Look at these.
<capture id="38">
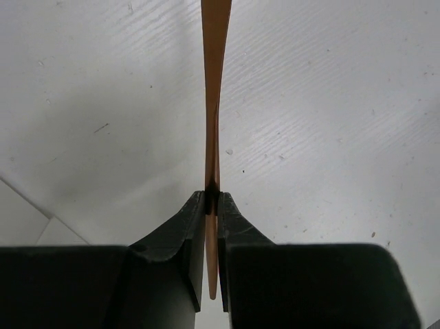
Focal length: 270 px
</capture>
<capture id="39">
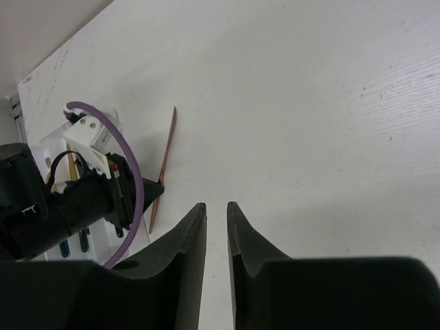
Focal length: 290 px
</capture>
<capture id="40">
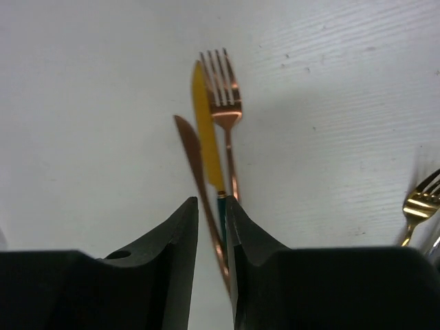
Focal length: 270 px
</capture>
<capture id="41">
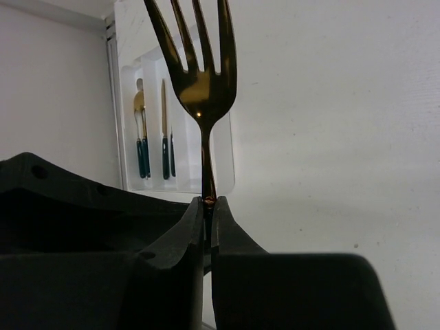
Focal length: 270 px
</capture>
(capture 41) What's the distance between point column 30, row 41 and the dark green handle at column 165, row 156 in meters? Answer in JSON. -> {"estimate_m": 0.476}
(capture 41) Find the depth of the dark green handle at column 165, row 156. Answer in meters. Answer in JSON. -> {"estimate_m": 0.537}
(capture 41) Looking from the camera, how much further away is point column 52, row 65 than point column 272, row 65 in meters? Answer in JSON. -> {"estimate_m": 0.317}
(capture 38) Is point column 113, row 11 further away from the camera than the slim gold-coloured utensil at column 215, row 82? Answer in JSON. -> {"estimate": true}
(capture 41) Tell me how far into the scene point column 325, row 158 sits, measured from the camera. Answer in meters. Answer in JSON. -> {"estimate_m": 0.335}
